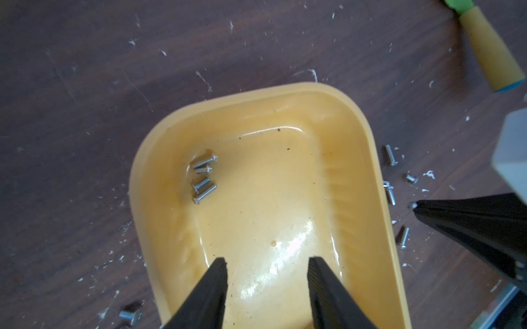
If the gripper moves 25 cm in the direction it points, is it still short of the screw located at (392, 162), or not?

No

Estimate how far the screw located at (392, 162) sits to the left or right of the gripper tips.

14.8 cm right

